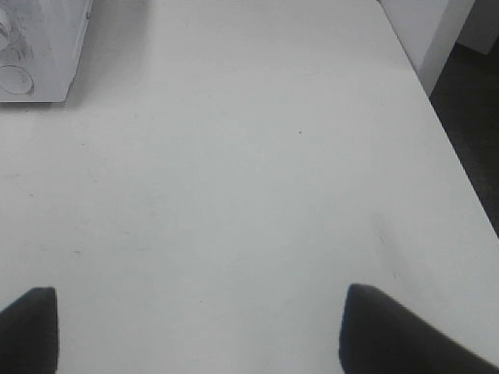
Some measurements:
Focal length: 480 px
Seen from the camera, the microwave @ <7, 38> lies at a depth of 17.2 in.
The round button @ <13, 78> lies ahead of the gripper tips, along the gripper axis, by 15.8 in.
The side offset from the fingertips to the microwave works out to 6.5 in left.
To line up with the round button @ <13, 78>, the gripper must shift left.
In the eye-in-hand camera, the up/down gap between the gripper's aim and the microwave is 1.8 in up.
